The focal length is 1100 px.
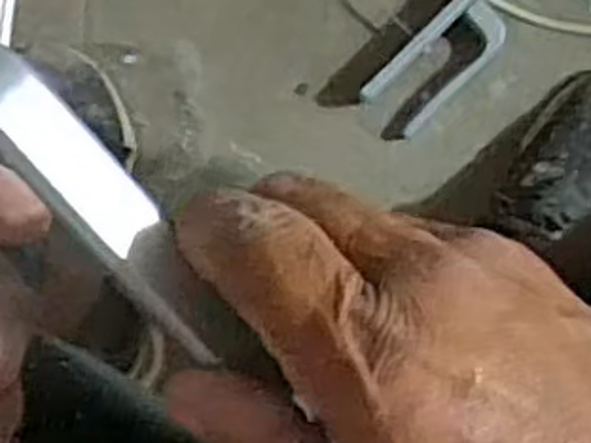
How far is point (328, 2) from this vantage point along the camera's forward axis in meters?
0.89

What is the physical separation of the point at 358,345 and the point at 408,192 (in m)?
0.67

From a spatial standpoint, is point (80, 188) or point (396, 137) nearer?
point (80, 188)

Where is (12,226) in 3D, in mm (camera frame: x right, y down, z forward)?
(-74, 1, 290)

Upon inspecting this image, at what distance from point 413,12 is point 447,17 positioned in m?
0.03

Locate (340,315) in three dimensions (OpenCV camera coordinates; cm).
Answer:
(0.9, 2.0, 22.9)

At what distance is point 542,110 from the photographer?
86.7 cm

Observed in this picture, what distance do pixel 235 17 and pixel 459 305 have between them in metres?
0.71

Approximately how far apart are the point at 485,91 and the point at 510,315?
0.65m

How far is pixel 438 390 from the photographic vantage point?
8.70 inches

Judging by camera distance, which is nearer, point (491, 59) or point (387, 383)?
point (387, 383)

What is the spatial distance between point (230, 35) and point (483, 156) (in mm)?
234

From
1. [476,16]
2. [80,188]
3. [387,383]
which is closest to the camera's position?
[387,383]

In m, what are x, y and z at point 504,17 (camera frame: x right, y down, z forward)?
(0.164, -0.159, 0.850)

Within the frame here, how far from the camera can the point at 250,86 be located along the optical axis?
91.5cm

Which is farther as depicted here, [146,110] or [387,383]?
[146,110]

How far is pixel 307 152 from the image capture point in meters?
0.90

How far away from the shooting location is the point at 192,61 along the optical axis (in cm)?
90.2

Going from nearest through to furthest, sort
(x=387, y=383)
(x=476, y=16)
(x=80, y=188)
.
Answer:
1. (x=387, y=383)
2. (x=80, y=188)
3. (x=476, y=16)

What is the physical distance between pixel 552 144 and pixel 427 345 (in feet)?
2.13

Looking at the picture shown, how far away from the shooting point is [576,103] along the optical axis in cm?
84.0

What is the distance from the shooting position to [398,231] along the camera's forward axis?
9.67 inches

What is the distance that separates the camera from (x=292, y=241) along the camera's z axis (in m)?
0.24
